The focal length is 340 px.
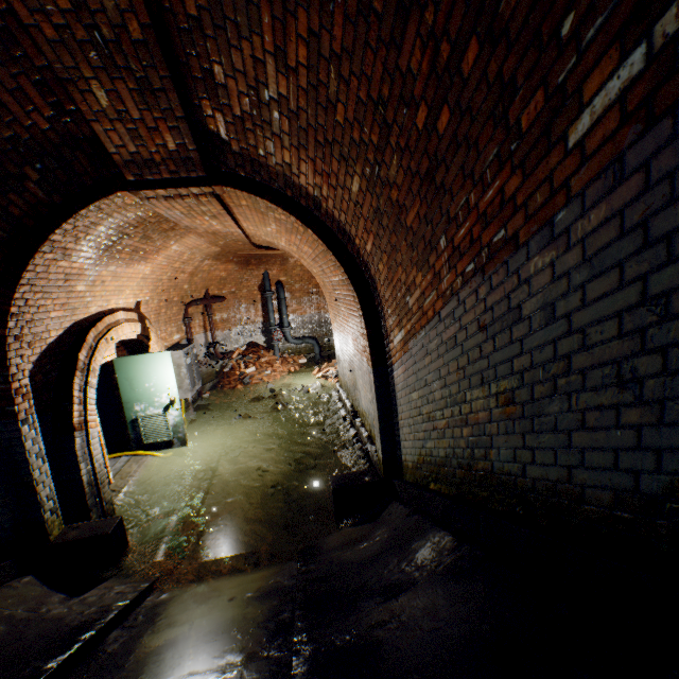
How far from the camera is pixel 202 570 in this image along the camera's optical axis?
432 centimetres

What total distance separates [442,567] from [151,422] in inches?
263

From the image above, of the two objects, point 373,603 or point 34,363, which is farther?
point 34,363

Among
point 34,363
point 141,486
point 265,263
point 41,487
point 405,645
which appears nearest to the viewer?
point 405,645

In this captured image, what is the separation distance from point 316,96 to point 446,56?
1.20 m

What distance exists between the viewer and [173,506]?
5.77 meters

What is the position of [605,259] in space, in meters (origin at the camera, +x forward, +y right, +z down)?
(1.29, 1.01, -0.31)

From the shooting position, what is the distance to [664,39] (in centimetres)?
100

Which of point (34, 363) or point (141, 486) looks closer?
point (34, 363)

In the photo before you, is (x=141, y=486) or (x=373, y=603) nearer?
(x=373, y=603)

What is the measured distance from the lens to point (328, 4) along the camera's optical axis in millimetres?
2094

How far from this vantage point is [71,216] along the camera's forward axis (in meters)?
3.60

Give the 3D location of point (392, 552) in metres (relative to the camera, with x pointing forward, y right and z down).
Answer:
(3.04, 0.47, 1.90)

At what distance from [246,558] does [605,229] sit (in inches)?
192

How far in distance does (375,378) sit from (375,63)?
321 centimetres

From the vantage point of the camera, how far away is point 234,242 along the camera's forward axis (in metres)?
7.89

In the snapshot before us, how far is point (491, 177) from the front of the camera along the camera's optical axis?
1.83 m

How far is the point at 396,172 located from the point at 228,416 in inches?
320

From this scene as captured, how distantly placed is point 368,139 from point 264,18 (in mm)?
1031

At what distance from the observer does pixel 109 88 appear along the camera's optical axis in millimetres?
2725

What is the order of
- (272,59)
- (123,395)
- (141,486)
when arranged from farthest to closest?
1. (123,395)
2. (141,486)
3. (272,59)

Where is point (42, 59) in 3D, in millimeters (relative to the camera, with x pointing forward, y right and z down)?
(2543, -2221, -2094)

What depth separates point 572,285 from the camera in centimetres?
146
